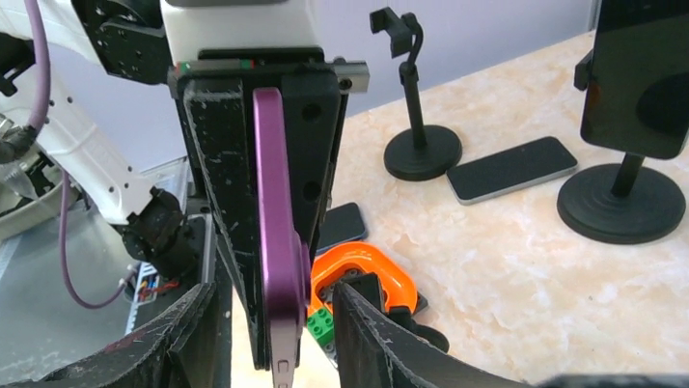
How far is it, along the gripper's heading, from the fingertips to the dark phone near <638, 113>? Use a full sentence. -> The dark phone near <638, 113> lies ahead of the gripper tips, along the gripper axis, by 19.8 centimetres.
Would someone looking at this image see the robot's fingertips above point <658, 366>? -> Yes.
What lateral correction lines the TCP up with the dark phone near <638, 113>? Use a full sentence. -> Measured sideways from the fingers, the position of the dark phone near <638, 113> is 27.9 centimetres to the right.
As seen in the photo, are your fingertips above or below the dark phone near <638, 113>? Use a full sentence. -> In the photo, the fingertips are below the dark phone near <638, 113>.
